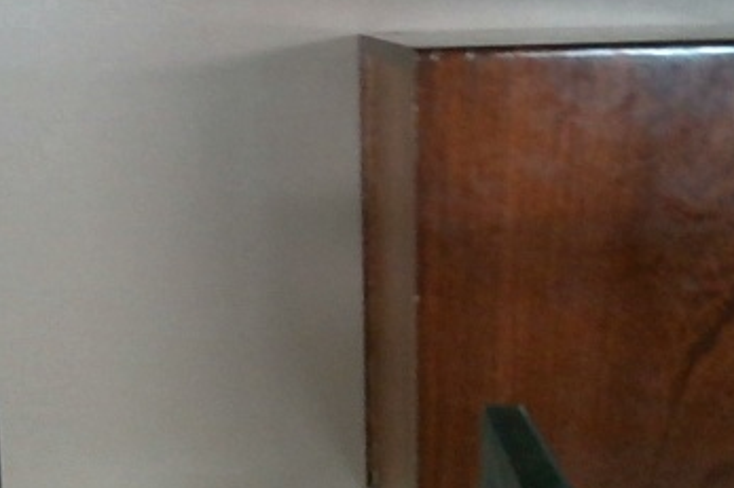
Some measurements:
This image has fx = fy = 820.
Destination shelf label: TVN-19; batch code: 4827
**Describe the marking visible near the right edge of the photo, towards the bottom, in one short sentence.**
There is a dark, slanting streak like wood grain.

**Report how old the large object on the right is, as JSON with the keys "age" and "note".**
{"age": null, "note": "The photo can't show how old it is."}

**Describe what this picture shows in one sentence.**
A glossy reddish-brown object with a wood-like finish stands out against a plain pale surface, with a dark gripper finger poking in at the bottom.

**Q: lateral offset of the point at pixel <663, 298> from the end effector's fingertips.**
For the fingers to line up with the point at pixel <663, 298>, the hand should shift 18.3 centimetres to the right.

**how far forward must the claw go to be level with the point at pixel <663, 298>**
The remaining forward travel before the fingers are even with the point at pixel <663, 298> is 21.4 centimetres.

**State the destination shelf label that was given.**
TVN-19

